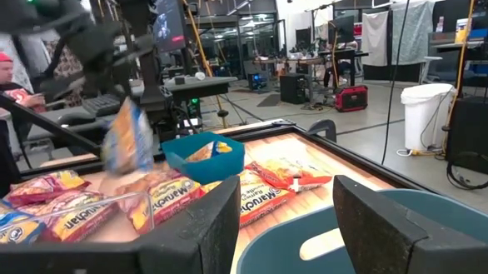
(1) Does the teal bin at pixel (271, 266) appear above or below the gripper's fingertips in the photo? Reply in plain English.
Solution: In the photo, the teal bin at pixel (271, 266) is below the gripper's fingertips.
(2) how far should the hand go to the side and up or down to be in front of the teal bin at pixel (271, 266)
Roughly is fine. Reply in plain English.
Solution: Needs 0 in left and 4 in down to point at the teal bin at pixel (271, 266).
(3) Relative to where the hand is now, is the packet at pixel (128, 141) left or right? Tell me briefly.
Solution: Left, that's it.
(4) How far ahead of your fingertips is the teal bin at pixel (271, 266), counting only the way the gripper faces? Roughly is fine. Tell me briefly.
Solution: 3 in along the approach axis.
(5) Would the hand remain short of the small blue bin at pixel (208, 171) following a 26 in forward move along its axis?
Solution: No
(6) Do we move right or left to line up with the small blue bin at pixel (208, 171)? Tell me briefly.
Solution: That's left.
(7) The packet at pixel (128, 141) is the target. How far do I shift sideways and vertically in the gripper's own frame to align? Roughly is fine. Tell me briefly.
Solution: You'd move 9 in left and 4 in down.
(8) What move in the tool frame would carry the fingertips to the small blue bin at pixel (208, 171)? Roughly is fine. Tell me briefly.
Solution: It's 5 in left, 7 in down and 14 in forward.
